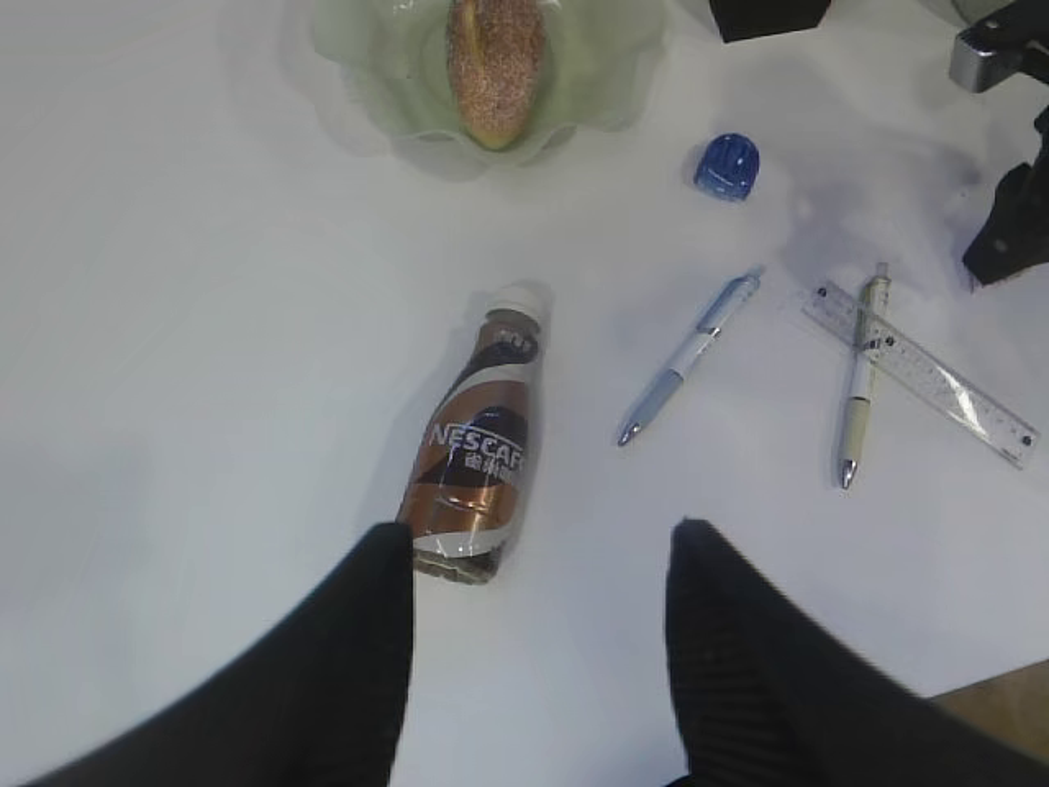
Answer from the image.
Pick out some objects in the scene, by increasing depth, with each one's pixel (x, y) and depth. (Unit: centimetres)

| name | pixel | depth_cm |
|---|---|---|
| brown coffee bottle | [466, 489] | 39.9 |
| light blue pen | [672, 376] | 47.7 |
| brown oblong fruit | [495, 48] | 48.1 |
| beige pen | [874, 295] | 50.0 |
| clear plastic ruler | [844, 317] | 50.0 |
| blue bottle cap | [728, 169] | 51.5 |
| green glass bowl | [390, 54] | 54.1 |

